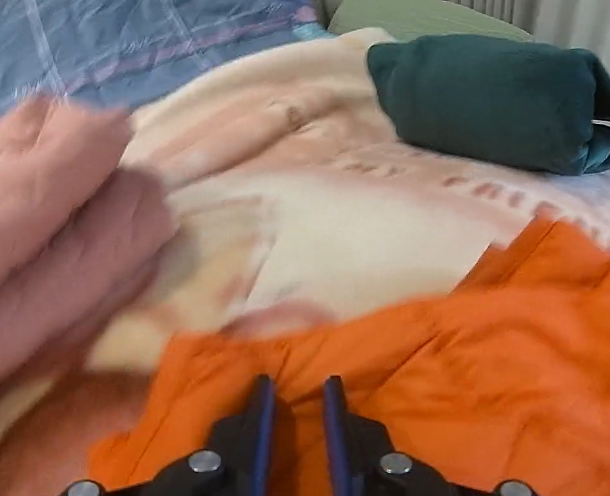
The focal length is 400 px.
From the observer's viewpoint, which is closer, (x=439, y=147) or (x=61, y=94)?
(x=439, y=147)

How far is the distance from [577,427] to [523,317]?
0.047 meters

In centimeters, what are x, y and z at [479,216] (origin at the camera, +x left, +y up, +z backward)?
(-12.8, 2.5, -26.5)

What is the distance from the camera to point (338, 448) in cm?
8.1

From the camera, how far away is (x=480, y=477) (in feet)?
0.291

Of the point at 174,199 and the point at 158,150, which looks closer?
the point at 174,199

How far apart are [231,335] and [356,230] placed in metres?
0.115

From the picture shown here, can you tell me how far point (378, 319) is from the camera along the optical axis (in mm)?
138

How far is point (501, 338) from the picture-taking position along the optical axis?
0.125 metres

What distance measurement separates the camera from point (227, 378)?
0.113 m

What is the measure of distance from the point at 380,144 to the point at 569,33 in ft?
2.534

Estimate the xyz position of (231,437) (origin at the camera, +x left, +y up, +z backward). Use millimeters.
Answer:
(17, -45, -83)

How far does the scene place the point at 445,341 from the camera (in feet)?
0.416

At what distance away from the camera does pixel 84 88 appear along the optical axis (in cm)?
65.1

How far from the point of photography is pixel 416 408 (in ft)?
0.369

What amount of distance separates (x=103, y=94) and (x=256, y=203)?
22.88 inches

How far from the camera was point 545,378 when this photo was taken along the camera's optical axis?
11.1 cm

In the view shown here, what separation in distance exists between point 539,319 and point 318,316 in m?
0.113

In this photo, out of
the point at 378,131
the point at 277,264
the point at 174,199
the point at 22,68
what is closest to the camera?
the point at 277,264

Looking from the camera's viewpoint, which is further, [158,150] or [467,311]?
[158,150]

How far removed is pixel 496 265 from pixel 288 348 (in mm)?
109

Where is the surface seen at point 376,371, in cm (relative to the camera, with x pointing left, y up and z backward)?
(-2.4, -4.0, -12.2)

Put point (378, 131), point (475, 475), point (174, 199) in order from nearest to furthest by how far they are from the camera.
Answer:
point (475, 475), point (174, 199), point (378, 131)
